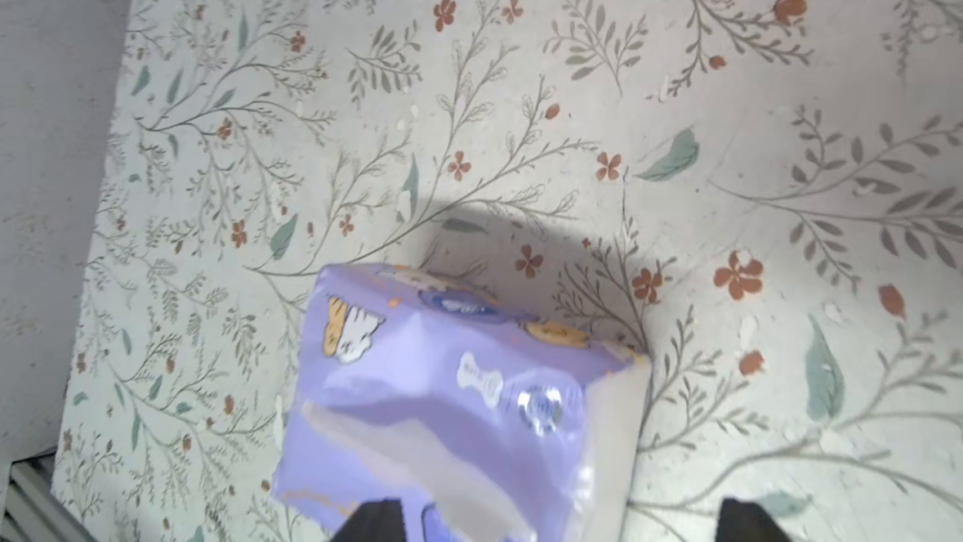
How far apart sideways are the gripper tips and the purple tissue pack at (463, 409), and in what direction? Write numbers in words.
left three centimetres

how far ahead of the gripper tips is the purple tissue pack at (463, 409) along its axis
Write numbers in words.
eight centimetres

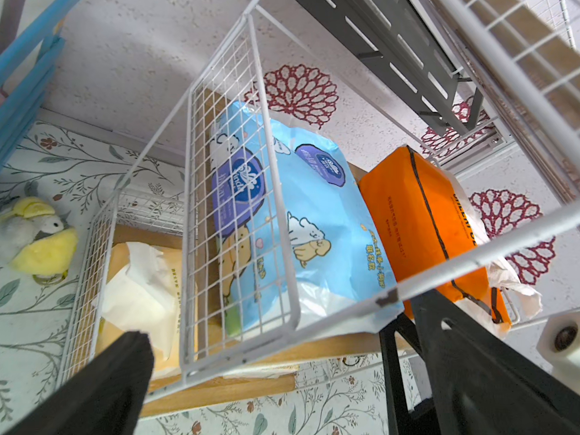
How far apart sideways are the gripper tips and the light blue pack at (340, 260), and in what direction? Write numbers in words.
right two centimetres

how far ahead of the gripper tips is the light blue pack at (340, 260) along its axis
Write numbers in words.
seven centimetres

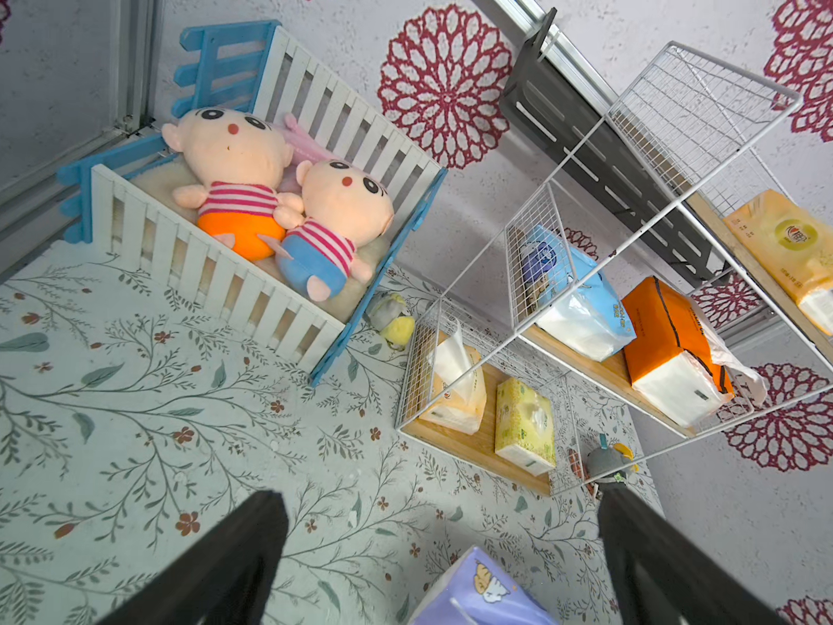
How far apart sideways are the gripper tips and the cream-yellow pack at (817, 265), and in what direction? Write numbers in words.
right thirty-three centimetres

how far ahead of the gripper tips is the plush doll at (238, 152) along its axis
Write numbers in words.
thirty-six centimetres

